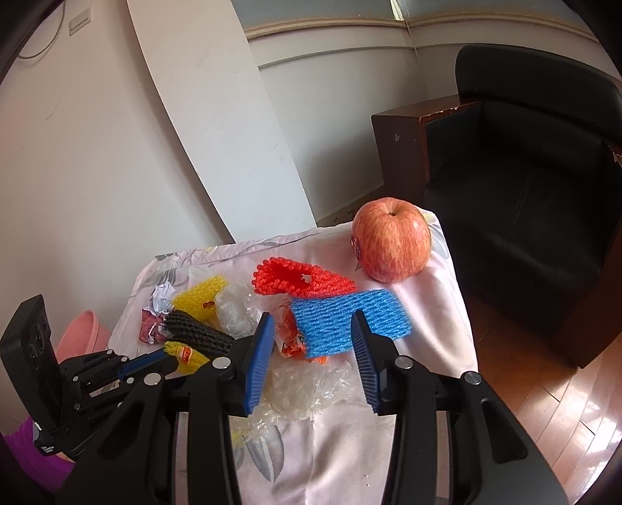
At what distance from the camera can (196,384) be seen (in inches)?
2.49

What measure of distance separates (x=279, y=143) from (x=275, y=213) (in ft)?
0.719

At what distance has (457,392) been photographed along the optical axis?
2.48 inches

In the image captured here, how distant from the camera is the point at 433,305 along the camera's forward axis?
190 mm

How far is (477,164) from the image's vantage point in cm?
60.3

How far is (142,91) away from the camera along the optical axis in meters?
0.439

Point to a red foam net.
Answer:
[299, 278]

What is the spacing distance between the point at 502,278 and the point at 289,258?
1.757 feet

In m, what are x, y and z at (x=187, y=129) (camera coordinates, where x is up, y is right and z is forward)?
(0.325, -0.319, 0.494)

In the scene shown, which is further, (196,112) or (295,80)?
(295,80)

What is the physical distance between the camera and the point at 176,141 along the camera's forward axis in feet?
1.889

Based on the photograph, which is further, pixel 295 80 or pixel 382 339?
pixel 295 80

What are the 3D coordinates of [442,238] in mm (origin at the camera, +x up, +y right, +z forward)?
(21, 152, 248)

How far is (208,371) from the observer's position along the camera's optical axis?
0.230 ft

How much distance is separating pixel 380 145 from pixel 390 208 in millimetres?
534

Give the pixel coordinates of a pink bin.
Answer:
[80,338]

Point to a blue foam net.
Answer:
(346,323)

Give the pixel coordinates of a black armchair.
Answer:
(525,194)

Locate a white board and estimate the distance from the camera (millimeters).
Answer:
[218,117], 519 millimeters

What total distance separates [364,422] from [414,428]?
0.402ft

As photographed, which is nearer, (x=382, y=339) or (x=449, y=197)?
(x=382, y=339)

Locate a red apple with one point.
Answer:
[391,245]

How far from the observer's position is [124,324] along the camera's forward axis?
30.8 cm
